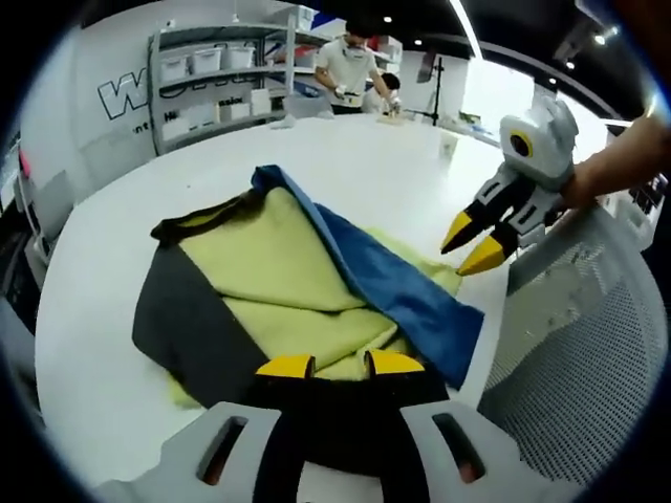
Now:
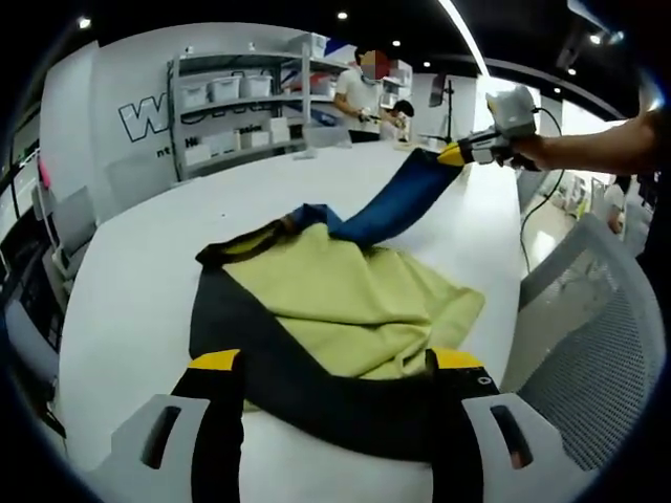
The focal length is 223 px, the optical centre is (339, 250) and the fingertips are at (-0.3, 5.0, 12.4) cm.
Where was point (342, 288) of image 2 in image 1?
[299, 267]
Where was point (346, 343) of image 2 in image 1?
[300, 331]
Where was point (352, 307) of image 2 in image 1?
[309, 289]
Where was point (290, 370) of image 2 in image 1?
[233, 362]
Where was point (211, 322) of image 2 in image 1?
[156, 304]
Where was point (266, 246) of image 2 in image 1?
[224, 219]
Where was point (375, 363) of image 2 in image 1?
[334, 357]
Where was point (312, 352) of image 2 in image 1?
[259, 341]
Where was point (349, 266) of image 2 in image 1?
[310, 242]
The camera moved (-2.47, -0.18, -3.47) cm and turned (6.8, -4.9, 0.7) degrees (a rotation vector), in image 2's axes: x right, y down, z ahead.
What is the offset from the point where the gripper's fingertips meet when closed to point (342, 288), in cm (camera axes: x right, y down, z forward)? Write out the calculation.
Match in image 1: (299, 267)
Lens distortion: small
With the camera's turn undone = (299, 267) rotated by (-6.8, 4.9, -0.7) degrees = (318, 294)
Shift in x = 318 - 342 = -24 px
Pixels from centre = 318 - 339 = -21 px
Depth = (focal length × move right - pixels from centre × move ahead) / shift = (223 × (-2.47) - (-21) × (-3.47)) / (-24) = (-550.81 - 72.87) / (-24) = -623.68 / (-24) = 26.0 cm
Right of the camera = (x - centre x) × depth / focal length = (342 - 339) × 26.0 / 223 = 0.3 cm
Down from the camera = (y - centre y) × depth / focal length = (288 - 250) × 26.0 / 223 = 4.4 cm
From the fingertips = (right, down, depth) - fingertips = (0.3, 4.4, 26.0) - (-0.3, 5.0, 12.4) = (0.6, -0.6, 13.6) cm
Would the fingertips close on that exact spot? no
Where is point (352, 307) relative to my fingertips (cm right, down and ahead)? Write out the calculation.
Match in image 1: (309, 289)
Lens distortion: small
With the camera's turn undone = (309, 289) rotated by (-6.8, 4.9, -0.7) degrees = (328, 317)
Shift in x = 328 - 352 = -24 px
Pixels from centre = 328 - 339 = -11 px
Depth = (focal length × move right - pixels from centre × move ahead) / shift = (223 × (-2.47) - (-11) × (-3.47)) / (-24) = (-550.81 - 38.17) / (-24) = -588.98 / (-24) = 24.5 cm
Right of the camera ≈ 1.5 cm
Down from the camera ≈ 6.4 cm
From the fingertips = (right, down, depth) - fingertips = (1.5, 6.4, 24.5) - (-0.3, 5.0, 12.4) = (1.8, 1.4, 12.1) cm
Would the fingertips close on that exact spot? no
